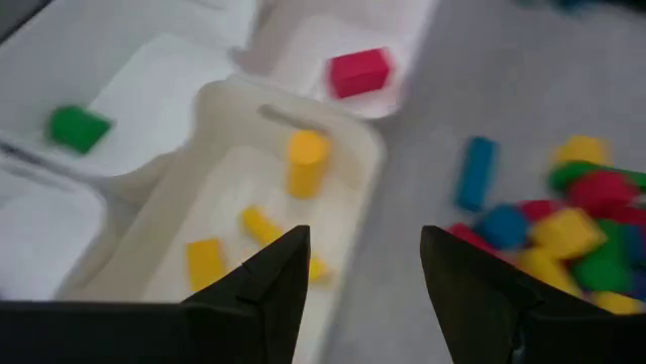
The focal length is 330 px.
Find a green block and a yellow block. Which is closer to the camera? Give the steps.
Green block: at (77, 127), depth ≈ 27.5 cm
Yellow block: at (207, 266), depth ≈ 24.6 cm
Comparison: 24.6 < 27.5
Answer: yellow block
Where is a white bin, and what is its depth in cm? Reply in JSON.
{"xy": [225, 176], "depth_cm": 28.7}
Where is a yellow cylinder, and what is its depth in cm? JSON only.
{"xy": [310, 147], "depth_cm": 23.8}
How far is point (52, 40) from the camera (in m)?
0.255
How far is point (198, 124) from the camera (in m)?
0.243
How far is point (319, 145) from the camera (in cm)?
23.9
